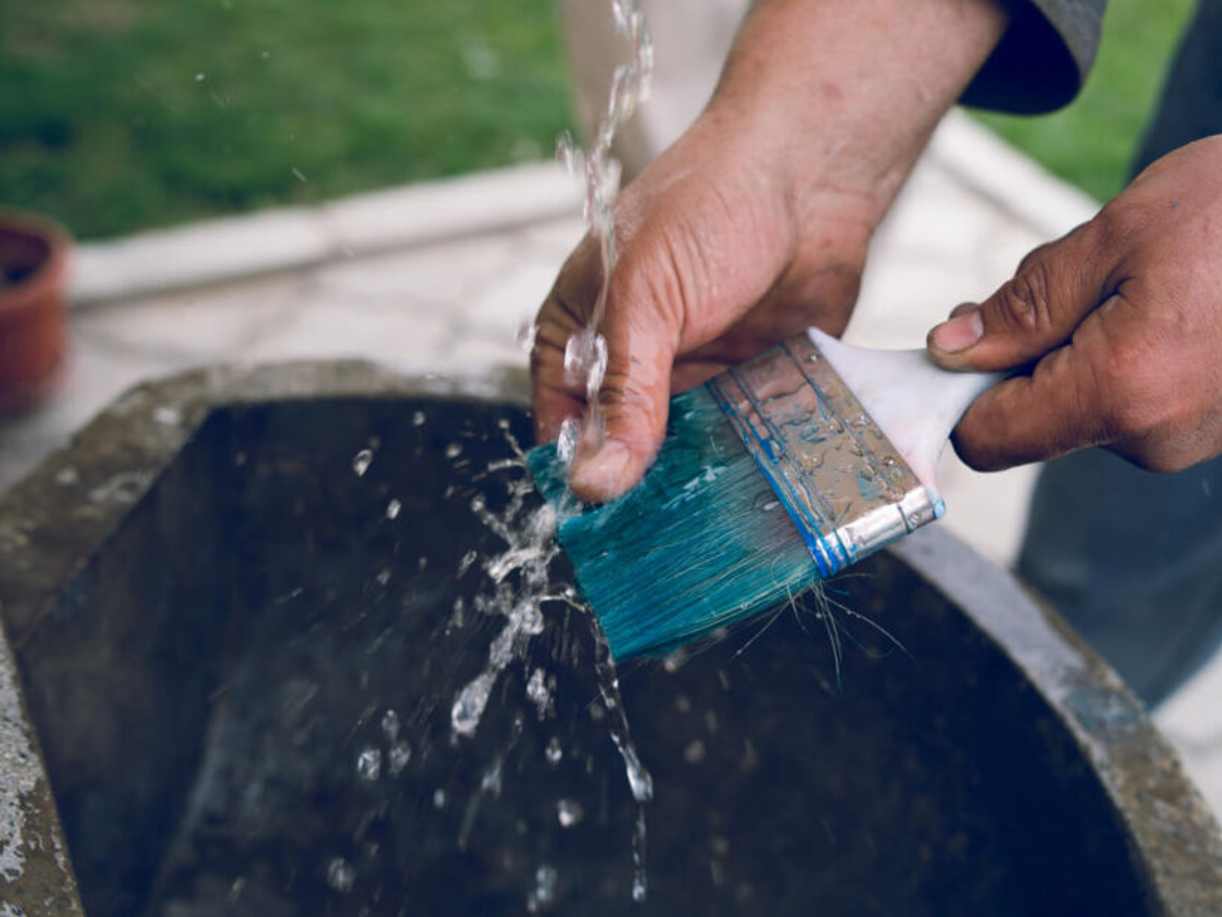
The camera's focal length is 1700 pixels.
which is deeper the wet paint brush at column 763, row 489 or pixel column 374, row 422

pixel column 374, row 422

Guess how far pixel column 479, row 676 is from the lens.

25.1 inches

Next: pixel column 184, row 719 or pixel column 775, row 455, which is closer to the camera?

pixel column 775, row 455

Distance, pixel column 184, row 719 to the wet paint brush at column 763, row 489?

9.7 inches

